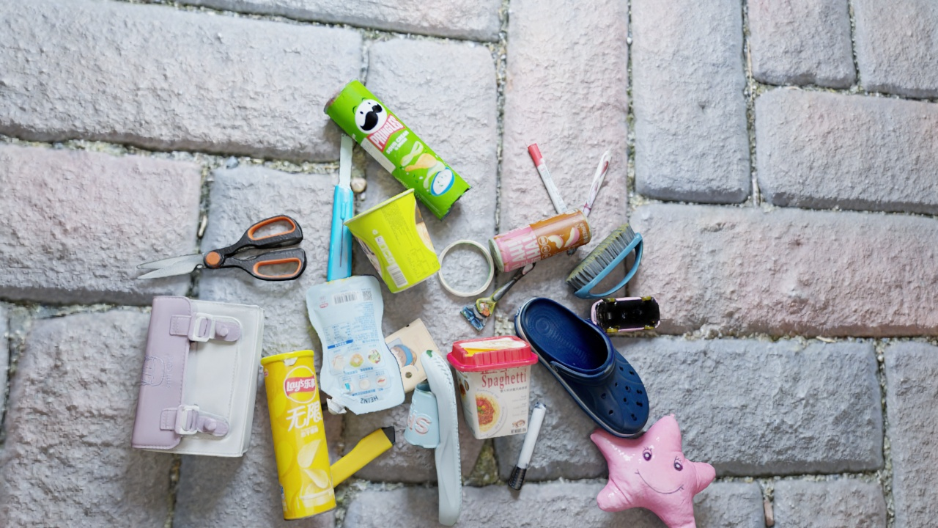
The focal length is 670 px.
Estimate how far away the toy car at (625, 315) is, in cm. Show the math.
Edge pixels: (591, 317), (659, 311)
Real size across the view ~ 10.7 cm
Apparent size = sqrt((659 - 591)**2 + (317 - 311)**2) = 68 px
Depth = focal length * real size / apparent size = 670 * 10.7 / 68 = 105.4 cm
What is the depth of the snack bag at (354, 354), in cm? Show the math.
Edge pixels: (337, 279), (368, 413)
Real size across the view ~ 19.2 cm
Apparent size = sqrt((368 - 337)**2 + (413 - 279)**2) = 138 px
Depth = focal length * real size / apparent size = 670 * 19.2 / 138 = 93.2 cm
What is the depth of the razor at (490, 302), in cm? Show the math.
Edge pixels: (534, 263), (477, 331)
Real size across the view ~ 13.4 cm
Apparent size = sqrt((534 - 477)**2 + (331 - 263)**2) = 89 px
Depth = focal length * real size / apparent size = 670 * 13.4 / 89 = 100.9 cm
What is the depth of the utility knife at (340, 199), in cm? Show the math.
Edge pixels: (345, 134), (339, 278)
Real size across the view ~ 21.1 cm
Apparent size = sqrt((345 - 339)**2 + (278 - 134)**2) = 144 px
Depth = focal length * real size / apparent size = 670 * 21.1 / 144 = 98.2 cm
